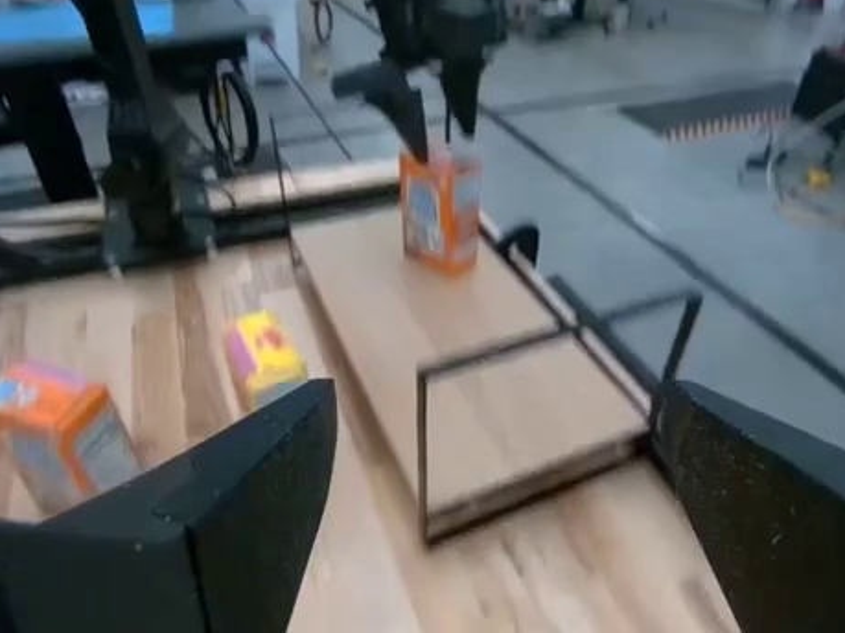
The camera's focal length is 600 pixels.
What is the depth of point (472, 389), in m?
0.501
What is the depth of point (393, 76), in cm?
48.9
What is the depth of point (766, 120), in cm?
336.9
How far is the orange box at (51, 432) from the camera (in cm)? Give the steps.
True size: about 7.5 cm
Edges: (10, 453), (110, 403)
Apparent size = sqrt((110 - 10)^2 + (453 - 403)^2) = 112 px
Distance = focal length * true size / apparent size = 600 * 7.5 / 112 = 40.2 cm
